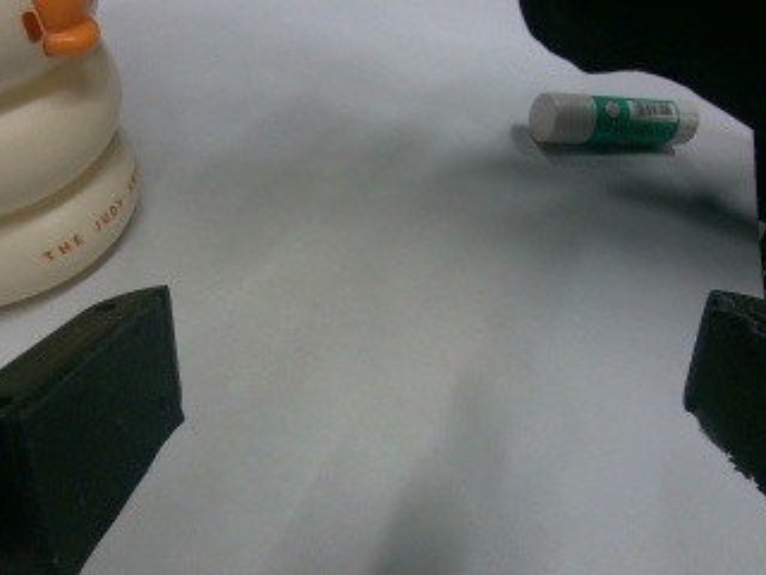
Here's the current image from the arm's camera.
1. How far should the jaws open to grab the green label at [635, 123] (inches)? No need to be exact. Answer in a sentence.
Edge to edge, the green label at [635, 123] spans 1 inch.
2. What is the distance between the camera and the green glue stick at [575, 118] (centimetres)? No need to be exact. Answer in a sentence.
The green glue stick at [575, 118] sits 27 centimetres from the camera.
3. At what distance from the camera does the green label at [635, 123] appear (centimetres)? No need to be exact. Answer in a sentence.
The green label at [635, 123] sits 28 centimetres from the camera.
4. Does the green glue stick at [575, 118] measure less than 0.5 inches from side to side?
no
